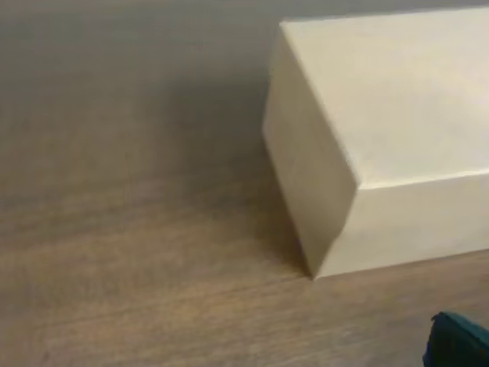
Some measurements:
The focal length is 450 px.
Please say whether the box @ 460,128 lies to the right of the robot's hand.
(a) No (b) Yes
(b)
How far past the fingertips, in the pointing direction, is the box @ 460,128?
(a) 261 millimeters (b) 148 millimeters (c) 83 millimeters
(b)
